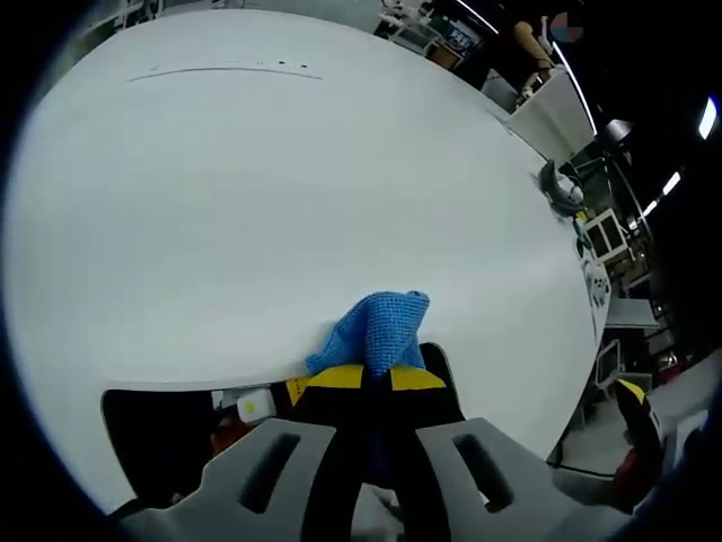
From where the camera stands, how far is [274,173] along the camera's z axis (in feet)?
0.53

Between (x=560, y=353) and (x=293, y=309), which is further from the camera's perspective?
(x=560, y=353)

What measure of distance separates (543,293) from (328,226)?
319mm

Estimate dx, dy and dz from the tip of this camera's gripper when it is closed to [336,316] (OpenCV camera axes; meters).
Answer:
(-0.018, -0.022, 0.018)

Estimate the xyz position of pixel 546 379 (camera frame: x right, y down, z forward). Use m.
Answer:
(0.228, 0.143, 0.222)

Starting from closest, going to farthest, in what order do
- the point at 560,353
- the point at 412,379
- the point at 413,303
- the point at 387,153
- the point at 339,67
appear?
the point at 412,379
the point at 413,303
the point at 387,153
the point at 560,353
the point at 339,67

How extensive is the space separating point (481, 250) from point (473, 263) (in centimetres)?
2.9

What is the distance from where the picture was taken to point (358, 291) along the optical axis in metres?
0.16

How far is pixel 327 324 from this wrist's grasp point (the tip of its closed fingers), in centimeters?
3.2

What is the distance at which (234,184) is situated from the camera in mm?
144

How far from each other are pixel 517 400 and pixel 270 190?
296mm

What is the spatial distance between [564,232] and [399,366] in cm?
70.5

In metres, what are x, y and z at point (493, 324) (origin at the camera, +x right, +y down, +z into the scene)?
(0.120, 0.053, 0.206)

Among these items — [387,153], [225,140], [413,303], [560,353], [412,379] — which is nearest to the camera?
[412,379]

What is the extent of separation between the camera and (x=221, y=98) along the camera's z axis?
169 mm

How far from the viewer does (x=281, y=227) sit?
0.488 feet

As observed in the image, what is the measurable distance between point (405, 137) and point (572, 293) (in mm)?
458

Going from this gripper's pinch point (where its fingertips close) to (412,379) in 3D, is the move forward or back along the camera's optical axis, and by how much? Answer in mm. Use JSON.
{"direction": "back", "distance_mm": 29}

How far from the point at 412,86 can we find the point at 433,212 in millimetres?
386

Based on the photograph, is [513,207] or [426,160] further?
[513,207]

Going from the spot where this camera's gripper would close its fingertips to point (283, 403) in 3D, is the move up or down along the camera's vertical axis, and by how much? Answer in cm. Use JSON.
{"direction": "down", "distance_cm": 2.0}

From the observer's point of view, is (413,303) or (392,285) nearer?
(413,303)

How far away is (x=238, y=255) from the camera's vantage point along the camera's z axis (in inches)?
5.07

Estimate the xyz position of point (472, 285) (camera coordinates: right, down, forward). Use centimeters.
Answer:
(9.6, 1.5, 21.2)

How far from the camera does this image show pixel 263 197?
0.496 feet

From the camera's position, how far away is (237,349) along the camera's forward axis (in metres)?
0.11

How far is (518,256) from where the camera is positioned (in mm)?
284
